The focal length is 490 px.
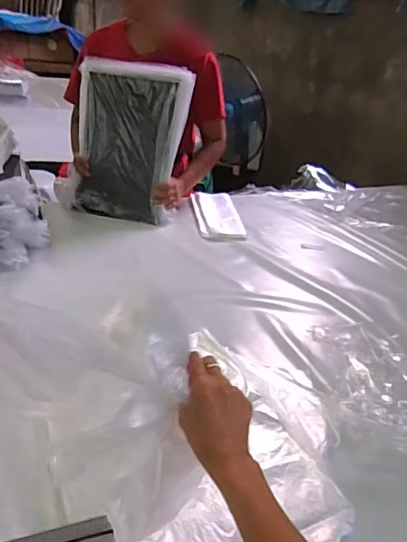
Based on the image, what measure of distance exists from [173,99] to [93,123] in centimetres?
24.5

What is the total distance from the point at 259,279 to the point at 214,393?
0.668 metres

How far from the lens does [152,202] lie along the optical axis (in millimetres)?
1417

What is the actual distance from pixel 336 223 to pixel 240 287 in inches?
23.78

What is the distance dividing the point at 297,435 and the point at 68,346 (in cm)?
46.4

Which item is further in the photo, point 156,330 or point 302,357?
point 302,357

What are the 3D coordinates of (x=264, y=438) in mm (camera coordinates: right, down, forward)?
(88, 244, 704)

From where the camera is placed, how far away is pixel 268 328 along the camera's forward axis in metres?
0.987

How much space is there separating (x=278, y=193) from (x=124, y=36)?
0.734 m

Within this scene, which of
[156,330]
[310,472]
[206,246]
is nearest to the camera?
[156,330]

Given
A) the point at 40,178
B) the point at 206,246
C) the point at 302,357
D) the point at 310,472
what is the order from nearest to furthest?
the point at 310,472 < the point at 302,357 < the point at 206,246 < the point at 40,178

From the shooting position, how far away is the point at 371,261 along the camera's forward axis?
1.384 meters

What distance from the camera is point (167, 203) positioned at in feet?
4.728

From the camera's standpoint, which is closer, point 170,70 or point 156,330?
point 156,330

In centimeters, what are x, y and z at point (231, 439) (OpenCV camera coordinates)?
(2.7, 16.6, 47.6)

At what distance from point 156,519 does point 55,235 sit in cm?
93.4

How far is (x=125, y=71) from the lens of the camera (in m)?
1.371

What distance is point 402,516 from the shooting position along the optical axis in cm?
62.1

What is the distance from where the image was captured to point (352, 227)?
1.562 m

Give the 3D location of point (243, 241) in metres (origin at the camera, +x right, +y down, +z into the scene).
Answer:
(0.107, -0.077, 1.358)

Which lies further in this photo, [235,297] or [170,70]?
[170,70]

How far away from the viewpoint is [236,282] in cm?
112.8

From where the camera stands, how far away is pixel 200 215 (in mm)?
1486
